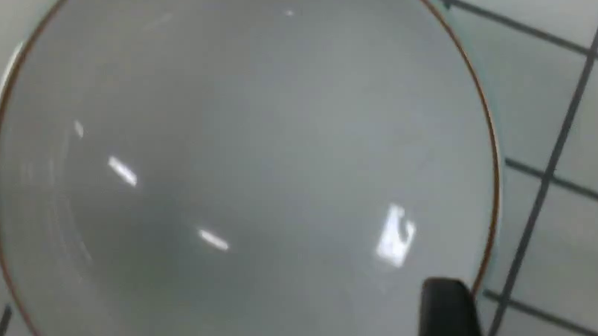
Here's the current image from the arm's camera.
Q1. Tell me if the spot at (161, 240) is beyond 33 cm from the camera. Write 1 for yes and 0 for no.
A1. 0

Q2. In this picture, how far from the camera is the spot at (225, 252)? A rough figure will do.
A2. The spot at (225, 252) sits about 21 cm away.

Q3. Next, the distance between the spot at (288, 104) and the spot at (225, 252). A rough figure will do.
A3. Looks like 5 cm.

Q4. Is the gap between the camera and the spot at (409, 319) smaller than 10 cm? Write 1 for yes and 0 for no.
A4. 0

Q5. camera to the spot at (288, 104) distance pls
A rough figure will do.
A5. 21 cm or so.

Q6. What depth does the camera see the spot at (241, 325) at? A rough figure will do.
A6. Approximately 21 cm.

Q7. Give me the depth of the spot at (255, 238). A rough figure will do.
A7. Around 21 cm.

